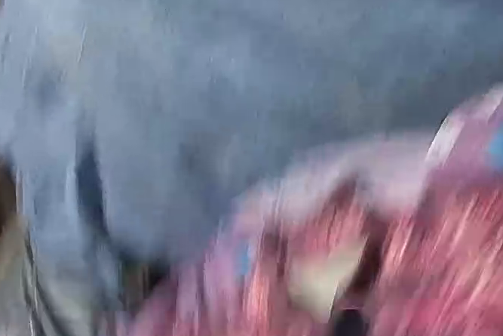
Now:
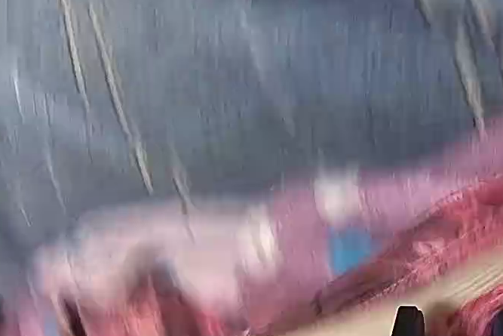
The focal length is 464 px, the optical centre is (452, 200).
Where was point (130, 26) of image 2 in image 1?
[341, 14]
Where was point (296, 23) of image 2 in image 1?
[460, 8]
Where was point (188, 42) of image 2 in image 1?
[386, 24]
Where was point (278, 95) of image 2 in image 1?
[449, 55]
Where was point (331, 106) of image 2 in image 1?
[484, 60]
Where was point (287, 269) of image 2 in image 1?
[459, 163]
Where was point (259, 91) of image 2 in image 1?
[436, 53]
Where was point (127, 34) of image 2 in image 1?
[339, 20]
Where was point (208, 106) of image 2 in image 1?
[400, 66]
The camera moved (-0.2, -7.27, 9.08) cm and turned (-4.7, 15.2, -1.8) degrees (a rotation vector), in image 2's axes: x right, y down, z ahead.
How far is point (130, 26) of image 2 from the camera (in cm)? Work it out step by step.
In image 1: (341, 14)
Lens distortion: too large to triangulate
Estimated depth: about 15.1 cm
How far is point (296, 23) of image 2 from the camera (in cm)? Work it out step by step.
In image 1: (460, 8)
Lens distortion: too large to triangulate
Estimated depth: about 15.6 cm
